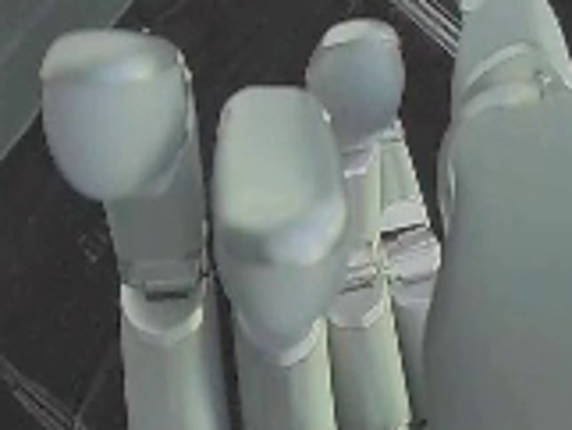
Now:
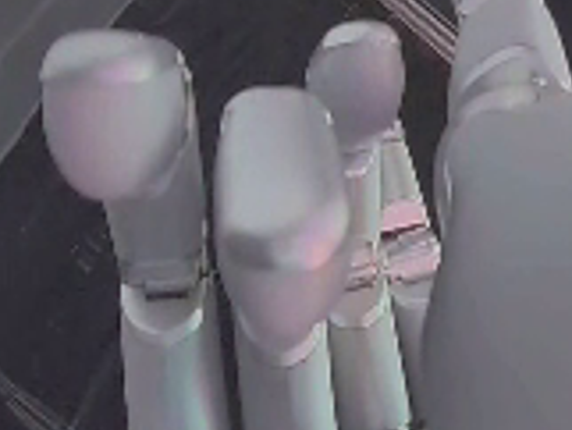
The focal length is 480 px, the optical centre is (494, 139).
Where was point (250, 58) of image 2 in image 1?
[255, 52]
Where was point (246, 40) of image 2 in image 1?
[252, 34]
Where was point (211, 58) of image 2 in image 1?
[217, 52]
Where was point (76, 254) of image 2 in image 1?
[82, 245]
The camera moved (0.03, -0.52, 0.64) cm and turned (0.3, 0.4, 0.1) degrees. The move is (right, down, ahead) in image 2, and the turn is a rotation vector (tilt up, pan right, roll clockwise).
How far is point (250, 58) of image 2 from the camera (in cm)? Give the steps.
In image 1: (255, 52)
Lens distortion: too large to triangulate
Depth ≈ 75.1 cm
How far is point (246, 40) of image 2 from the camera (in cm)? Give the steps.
In image 1: (252, 34)
Lens distortion: too large to triangulate
Depth ≈ 75.3 cm
